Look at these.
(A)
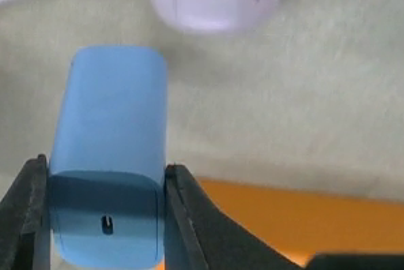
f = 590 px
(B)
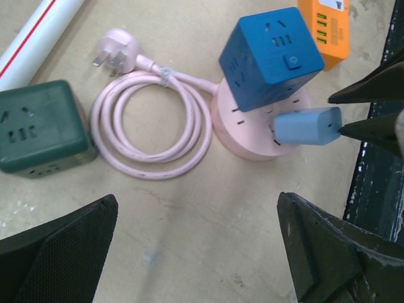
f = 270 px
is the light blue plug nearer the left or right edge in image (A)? left
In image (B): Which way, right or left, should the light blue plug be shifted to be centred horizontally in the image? left
